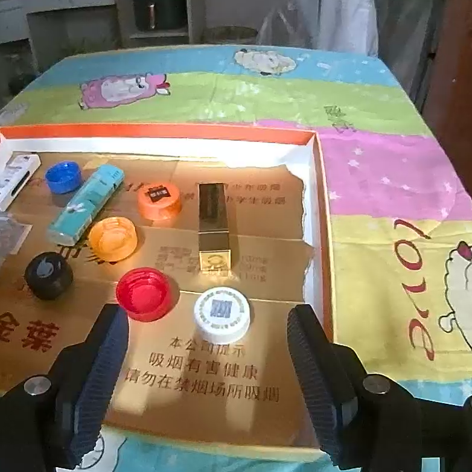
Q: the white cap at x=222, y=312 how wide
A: 29mm wide.
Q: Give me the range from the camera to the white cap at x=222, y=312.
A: 188mm or so.
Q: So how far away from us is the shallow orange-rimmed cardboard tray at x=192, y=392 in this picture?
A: 169mm from the camera.
